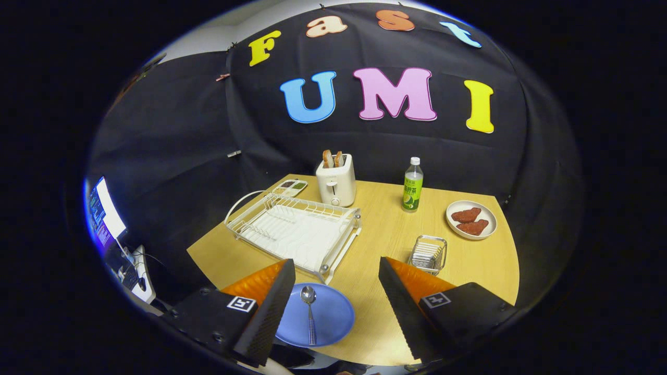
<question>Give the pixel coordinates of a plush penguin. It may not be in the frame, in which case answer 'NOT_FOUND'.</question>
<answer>NOT_FOUND</answer>
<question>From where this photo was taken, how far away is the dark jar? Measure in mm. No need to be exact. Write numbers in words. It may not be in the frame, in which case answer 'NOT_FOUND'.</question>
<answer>NOT_FOUND</answer>
<question>How much distance separates the camera from the green-labelled bottle? Measure in mm. No need to be exact. Write numbers in words. It may not be in the frame, in which case answer 'NOT_FOUND'.</question>
<answer>Five hundred one millimetres</answer>
